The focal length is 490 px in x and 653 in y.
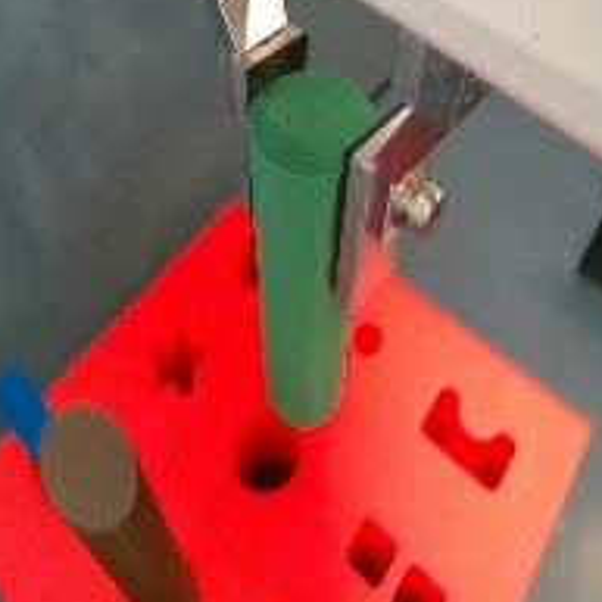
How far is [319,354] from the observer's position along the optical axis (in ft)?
0.527

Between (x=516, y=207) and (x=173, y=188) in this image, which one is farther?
(x=516, y=207)

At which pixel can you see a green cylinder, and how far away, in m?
(297, 257), 0.134 m

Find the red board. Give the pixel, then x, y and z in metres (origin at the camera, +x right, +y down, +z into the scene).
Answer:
(500,538), at (0.091, 0.081, 0.222)

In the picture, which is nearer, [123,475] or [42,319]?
[123,475]

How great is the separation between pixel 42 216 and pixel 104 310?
58mm

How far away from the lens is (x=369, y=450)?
24.2 centimetres

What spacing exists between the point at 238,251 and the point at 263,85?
176mm

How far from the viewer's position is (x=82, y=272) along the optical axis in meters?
0.312

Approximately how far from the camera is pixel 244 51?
0.438 feet

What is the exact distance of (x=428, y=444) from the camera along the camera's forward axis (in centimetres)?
24.3

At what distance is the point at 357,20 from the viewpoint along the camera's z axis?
0.447m

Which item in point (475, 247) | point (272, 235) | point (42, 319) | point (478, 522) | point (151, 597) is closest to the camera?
point (272, 235)

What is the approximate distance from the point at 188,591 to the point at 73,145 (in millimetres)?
226

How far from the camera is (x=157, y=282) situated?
0.963 ft

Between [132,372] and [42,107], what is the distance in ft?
0.468

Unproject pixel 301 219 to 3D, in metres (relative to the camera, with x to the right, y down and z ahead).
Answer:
(0.000, -0.015, 0.126)

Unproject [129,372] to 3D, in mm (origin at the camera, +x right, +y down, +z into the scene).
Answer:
(-94, 30, 263)

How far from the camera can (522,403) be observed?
0.837 ft
